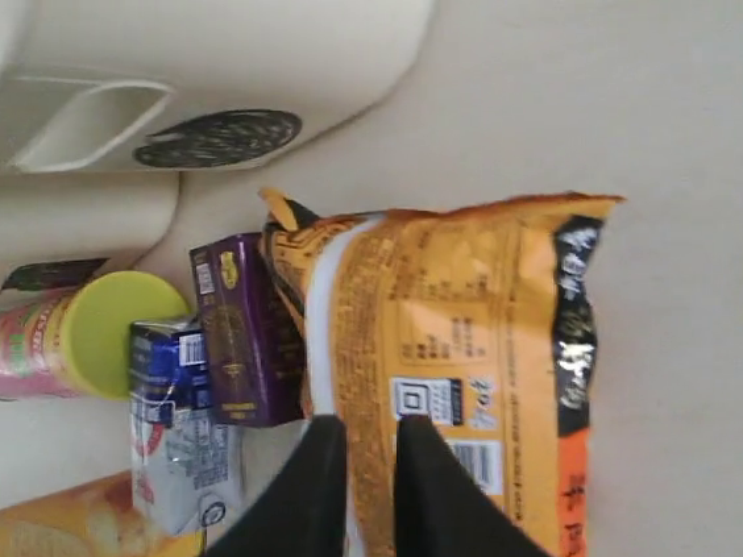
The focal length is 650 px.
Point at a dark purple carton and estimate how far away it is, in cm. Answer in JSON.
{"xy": [253, 341], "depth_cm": 28.5}
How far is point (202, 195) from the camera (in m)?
0.357
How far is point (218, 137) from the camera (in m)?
0.244
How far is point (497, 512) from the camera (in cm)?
8.5
